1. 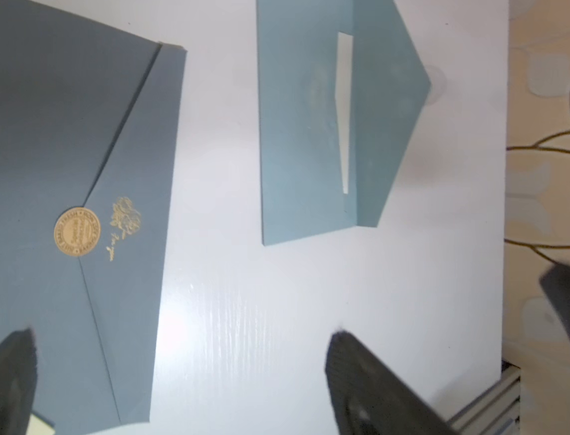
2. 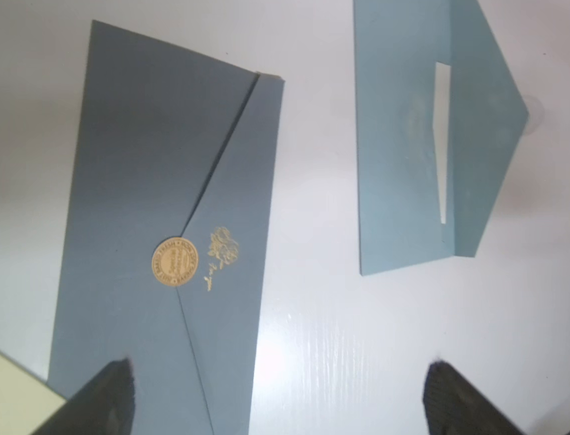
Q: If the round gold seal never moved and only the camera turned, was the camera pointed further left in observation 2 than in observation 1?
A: yes
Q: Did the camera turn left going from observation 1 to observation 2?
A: yes
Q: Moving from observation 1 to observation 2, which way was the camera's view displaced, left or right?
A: left
